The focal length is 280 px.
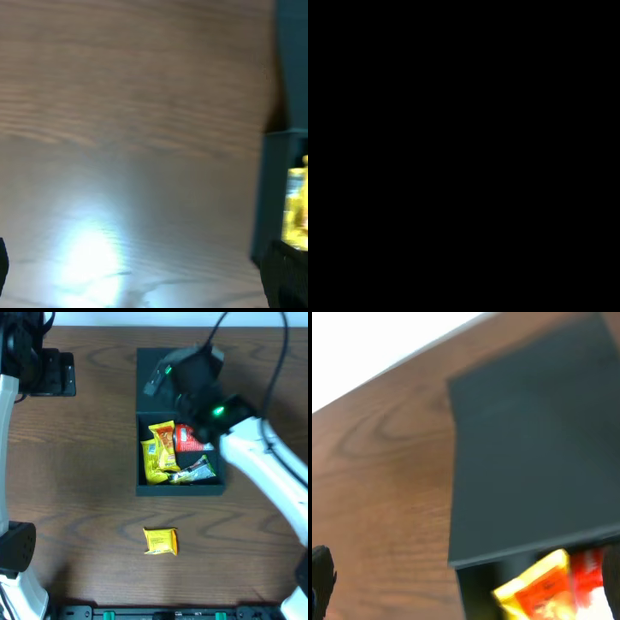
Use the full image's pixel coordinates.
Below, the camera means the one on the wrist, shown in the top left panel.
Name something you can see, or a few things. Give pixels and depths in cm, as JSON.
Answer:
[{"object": "container", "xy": [271, 197], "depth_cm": 36.3}]

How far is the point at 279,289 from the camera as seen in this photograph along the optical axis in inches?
3.44

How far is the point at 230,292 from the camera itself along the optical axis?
0.415 m

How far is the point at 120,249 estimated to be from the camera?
1.341 feet

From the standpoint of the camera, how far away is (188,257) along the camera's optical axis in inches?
16.19

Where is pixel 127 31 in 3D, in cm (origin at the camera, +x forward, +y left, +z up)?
(39.6, 3.9, 17.6)

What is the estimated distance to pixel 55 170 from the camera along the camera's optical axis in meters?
0.402

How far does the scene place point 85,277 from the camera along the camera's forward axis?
410 millimetres

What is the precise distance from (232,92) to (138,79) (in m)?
0.135

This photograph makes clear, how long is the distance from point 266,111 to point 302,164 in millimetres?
88

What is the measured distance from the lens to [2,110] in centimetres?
39.8

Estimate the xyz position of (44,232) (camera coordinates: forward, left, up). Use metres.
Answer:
(0.406, 0.166, -0.119)

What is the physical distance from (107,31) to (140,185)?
228mm

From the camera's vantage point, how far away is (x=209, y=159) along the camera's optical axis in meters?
0.406

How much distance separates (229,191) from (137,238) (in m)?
0.150
